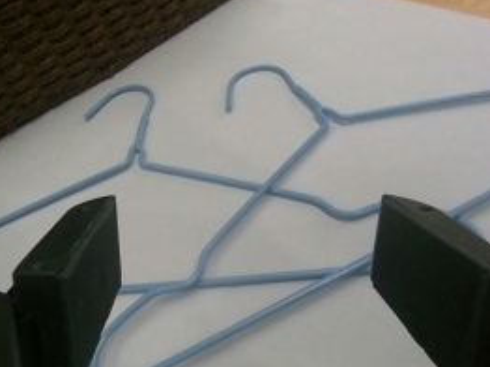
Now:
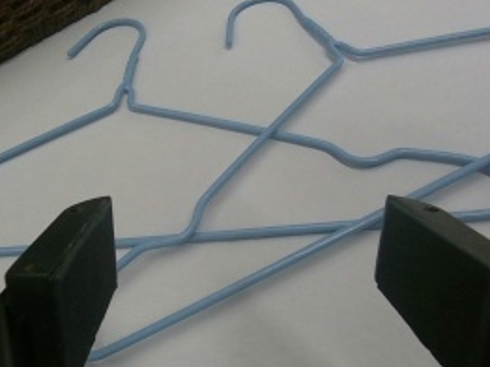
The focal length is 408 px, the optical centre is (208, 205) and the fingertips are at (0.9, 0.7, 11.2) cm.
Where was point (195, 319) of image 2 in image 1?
[201, 356]
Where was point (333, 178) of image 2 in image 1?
[322, 230]
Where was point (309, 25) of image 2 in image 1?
[299, 92]
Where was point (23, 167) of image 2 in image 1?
[44, 219]
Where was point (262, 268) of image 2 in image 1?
[261, 310]
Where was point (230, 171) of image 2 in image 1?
[231, 224]
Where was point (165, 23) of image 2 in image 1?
[172, 89]
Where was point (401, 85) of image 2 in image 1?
[380, 146]
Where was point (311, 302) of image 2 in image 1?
[304, 341]
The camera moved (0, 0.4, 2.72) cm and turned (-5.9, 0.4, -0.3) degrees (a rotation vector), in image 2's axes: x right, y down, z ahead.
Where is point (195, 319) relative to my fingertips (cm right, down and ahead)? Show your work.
In image 1: (201, 356)
Lens distortion: small
Without the rotation = (201, 356) rotated by (5.9, -0.4, 0.3) degrees = (198, 310)
Disparity in y = 310 − 319 = -9 px, too small to triangulate
Depth by eye ≈ 18.0 cm
Right of the camera = (x − centre x) × depth / focal length = (195 − 208) × 18.0 / 408 = -0.6 cm
Down from the camera = (y − centre y) × depth / focal length = (319 − 205) × 18.0 / 408 = 5.0 cm
From the fingertips = (right, down, depth) − fingertips = (-0.6, 5.0, 18.0) − (0.9, 0.7, 11.2) = (-1.5, 4.3, 6.8) cm
Would closing now pinch that exact spot? no
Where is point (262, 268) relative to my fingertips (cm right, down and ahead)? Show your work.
In image 1: (261, 310)
Lens distortion: small
Without the rotation = (261, 310) rotated by (5.9, -0.4, 0.3) degrees = (257, 266)
Disparity in x = 257 − 262 = -5 px, too small to triangulate
Depth by eye ≈ 18.6 cm
Right of the camera = (x − centre x) × depth / focal length = (262 − 208) × 18.6 / 408 = 2.5 cm
Down from the camera = (y − centre y) × depth / focal length = (268 − 205) × 18.6 / 408 = 2.9 cm
From the fingertips = (right, down, depth) − fingertips = (2.5, 2.9, 18.6) − (0.9, 0.7, 11.2) = (1.6, 2.2, 7.4) cm
Would closing now pinch that exact spot? no
